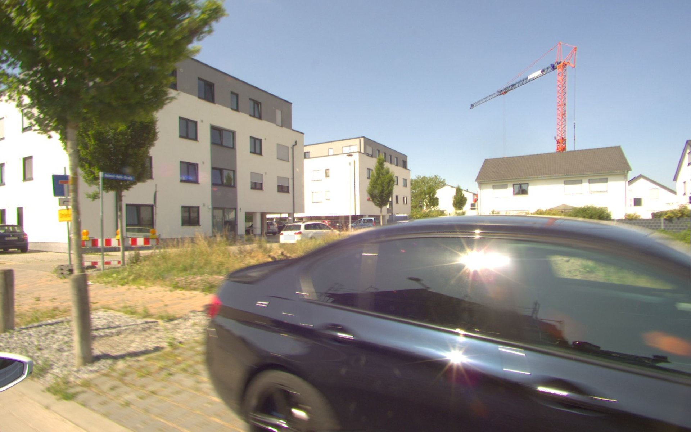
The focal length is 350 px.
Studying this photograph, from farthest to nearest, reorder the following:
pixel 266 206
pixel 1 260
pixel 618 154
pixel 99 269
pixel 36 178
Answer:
pixel 618 154 → pixel 266 206 → pixel 36 178 → pixel 1 260 → pixel 99 269

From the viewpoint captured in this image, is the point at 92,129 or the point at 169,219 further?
the point at 169,219

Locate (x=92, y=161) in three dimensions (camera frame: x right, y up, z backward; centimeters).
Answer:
(-834, 192, -1163)

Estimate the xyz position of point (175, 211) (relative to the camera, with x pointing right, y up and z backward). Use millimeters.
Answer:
(-11082, 715, -22907)

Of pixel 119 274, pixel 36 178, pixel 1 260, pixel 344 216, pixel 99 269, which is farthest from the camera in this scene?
pixel 344 216

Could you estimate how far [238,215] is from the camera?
90.3 feet

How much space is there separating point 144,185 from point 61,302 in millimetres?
16479

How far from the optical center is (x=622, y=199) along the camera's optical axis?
34617 millimetres

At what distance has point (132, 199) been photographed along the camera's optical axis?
2060 cm

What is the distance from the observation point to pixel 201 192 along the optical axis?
24.6m

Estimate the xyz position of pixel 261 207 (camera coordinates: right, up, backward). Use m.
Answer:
(-7.13, 1.18, -29.81)

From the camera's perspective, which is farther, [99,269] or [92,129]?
[99,269]

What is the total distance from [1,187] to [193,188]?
12.5m

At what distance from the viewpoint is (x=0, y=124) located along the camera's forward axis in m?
23.7

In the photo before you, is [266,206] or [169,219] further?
[266,206]

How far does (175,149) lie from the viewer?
75.3 feet

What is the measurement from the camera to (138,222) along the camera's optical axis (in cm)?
2102

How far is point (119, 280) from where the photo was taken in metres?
8.72

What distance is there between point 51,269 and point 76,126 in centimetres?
921

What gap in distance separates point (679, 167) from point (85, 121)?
54.7m

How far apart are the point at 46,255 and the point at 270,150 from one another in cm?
1774

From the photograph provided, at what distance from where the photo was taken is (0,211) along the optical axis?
23.6 m

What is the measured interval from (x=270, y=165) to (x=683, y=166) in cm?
4494
